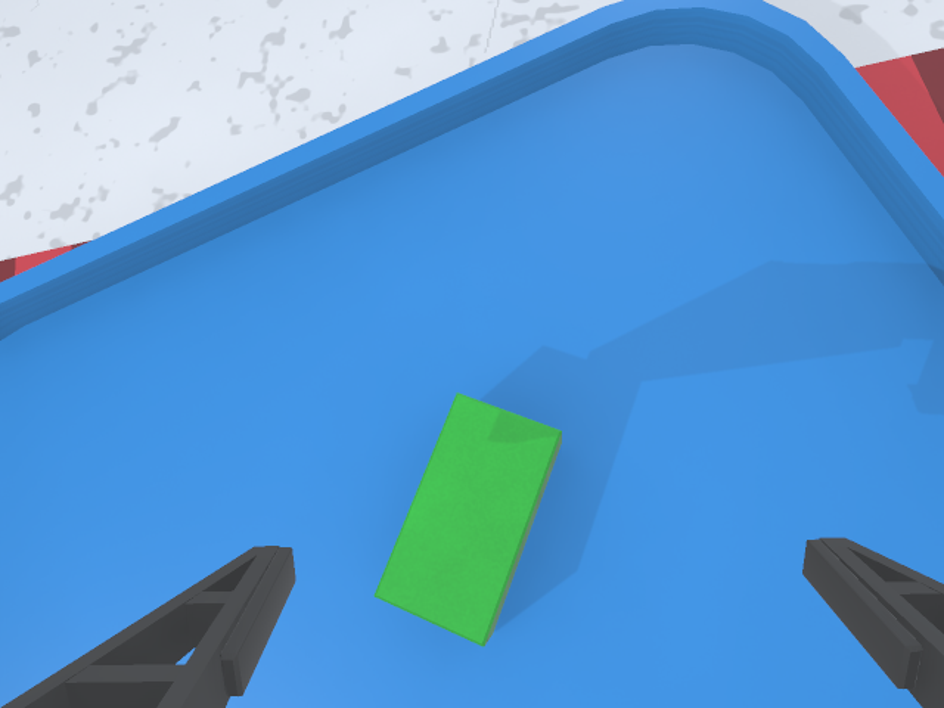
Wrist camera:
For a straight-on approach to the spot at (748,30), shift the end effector 6.4 centimeters right and 10.1 centimeters up.
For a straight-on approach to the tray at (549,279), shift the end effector 0.8 centimeters right and 3.4 centimeters up.
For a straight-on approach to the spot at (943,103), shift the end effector 11.8 centimeters right and 8.1 centimeters up.
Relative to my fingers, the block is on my left.
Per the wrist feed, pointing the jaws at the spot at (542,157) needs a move up.
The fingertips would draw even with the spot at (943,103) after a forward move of 9.7 centimeters.
